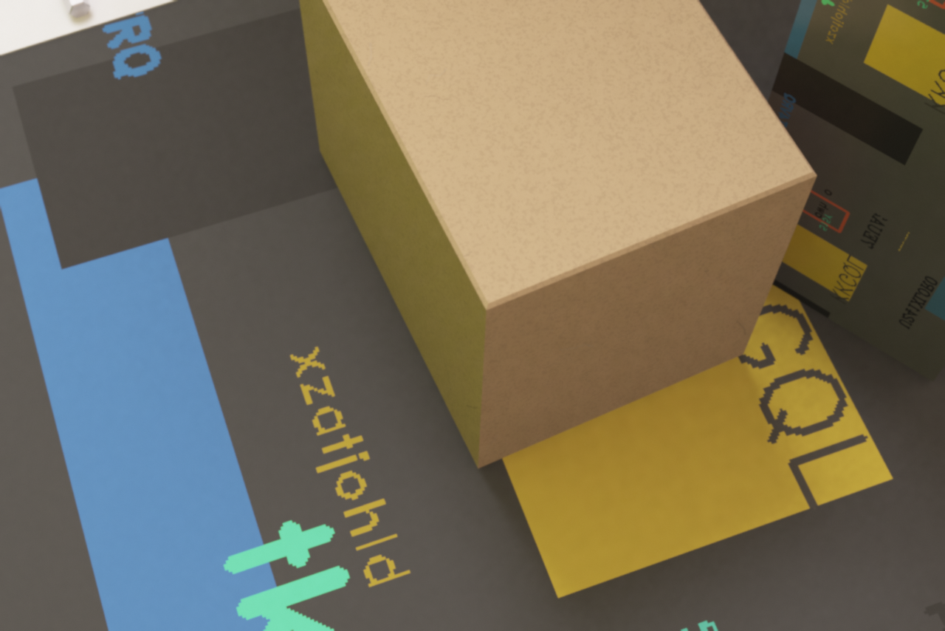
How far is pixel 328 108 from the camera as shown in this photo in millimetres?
357

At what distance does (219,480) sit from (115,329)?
0.050m

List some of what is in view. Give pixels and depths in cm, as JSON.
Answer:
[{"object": "box", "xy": [555, 195], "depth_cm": 29.1}]

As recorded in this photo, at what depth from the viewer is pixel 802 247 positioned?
1.169 ft

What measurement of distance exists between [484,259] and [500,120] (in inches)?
1.30

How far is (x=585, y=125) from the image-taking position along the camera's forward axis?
11.75 inches

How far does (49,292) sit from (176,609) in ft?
0.300

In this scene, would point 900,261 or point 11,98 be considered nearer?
point 900,261

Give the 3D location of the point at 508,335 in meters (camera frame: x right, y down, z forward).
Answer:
(0.007, 0.004, 0.294)

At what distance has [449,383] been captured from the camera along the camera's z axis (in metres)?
0.344

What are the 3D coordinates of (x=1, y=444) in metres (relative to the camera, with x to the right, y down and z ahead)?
(-0.114, 0.031, 0.354)

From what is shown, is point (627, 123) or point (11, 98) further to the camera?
point (11, 98)

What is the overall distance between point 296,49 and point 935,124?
18.7 cm

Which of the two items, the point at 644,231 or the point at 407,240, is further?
the point at 407,240

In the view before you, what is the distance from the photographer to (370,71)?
0.304 m

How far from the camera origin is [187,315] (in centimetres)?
37.1

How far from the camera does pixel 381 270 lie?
37.5 centimetres

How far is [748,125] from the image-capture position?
0.299m
